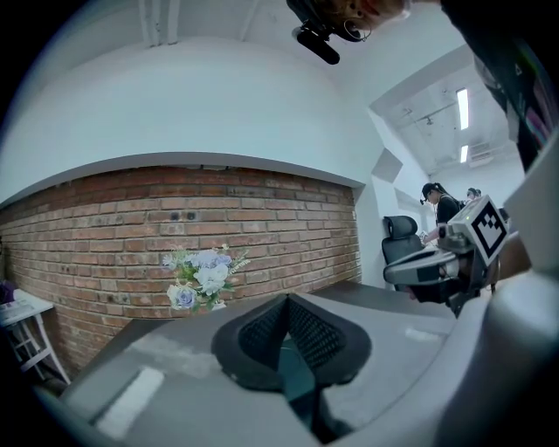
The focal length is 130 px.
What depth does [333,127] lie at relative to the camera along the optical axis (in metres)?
0.761

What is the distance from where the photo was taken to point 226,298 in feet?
1.648

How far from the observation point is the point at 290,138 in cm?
58.4

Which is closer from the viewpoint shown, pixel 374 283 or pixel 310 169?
pixel 310 169

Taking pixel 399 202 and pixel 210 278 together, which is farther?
pixel 399 202

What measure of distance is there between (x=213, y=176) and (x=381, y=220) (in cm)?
100.4

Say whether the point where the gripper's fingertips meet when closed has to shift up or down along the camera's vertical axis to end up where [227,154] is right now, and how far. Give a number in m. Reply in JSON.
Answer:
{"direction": "up", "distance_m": 0.328}

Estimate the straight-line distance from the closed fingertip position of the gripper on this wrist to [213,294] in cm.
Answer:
28.4

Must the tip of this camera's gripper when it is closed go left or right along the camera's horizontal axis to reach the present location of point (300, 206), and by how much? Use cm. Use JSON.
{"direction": "right", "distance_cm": 10.0}

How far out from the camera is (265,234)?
0.615m

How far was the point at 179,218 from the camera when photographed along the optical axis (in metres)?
0.467

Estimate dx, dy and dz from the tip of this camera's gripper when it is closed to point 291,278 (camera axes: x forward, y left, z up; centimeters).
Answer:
(52.8, -4.2, -22.1)

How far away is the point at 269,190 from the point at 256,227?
200 mm

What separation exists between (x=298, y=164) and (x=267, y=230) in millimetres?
343

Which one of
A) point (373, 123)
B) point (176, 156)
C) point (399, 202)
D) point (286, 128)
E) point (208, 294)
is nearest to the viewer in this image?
point (208, 294)

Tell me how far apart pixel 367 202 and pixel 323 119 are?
655 mm

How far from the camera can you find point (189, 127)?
0.391m

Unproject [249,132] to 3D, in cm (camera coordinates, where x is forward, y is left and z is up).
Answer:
(49.7, 14.0, 40.6)

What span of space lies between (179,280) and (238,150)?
0.489m

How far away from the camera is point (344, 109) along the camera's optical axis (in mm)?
852

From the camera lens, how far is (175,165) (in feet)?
1.503

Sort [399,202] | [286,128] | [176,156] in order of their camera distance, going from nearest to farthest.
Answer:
[176,156], [286,128], [399,202]

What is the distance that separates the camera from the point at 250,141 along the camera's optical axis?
0.495m

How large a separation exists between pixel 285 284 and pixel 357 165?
908 millimetres

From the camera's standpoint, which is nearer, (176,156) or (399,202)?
(176,156)

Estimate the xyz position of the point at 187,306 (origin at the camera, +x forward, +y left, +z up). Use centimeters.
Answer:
(21.3, 19.5, -16.8)

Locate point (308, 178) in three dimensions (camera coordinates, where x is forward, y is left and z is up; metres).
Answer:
(0.770, -0.167, 0.284)
